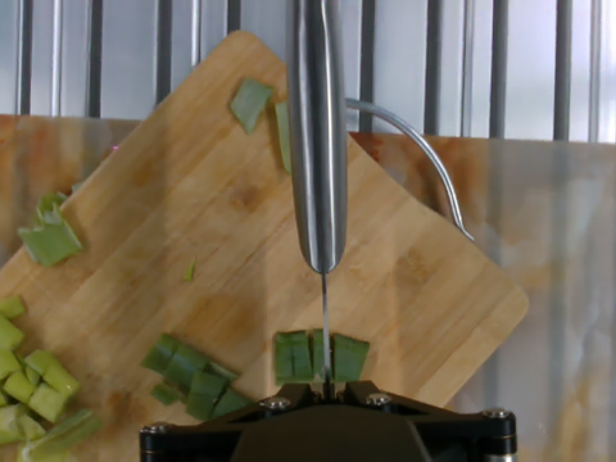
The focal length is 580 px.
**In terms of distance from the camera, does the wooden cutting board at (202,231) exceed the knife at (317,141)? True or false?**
true

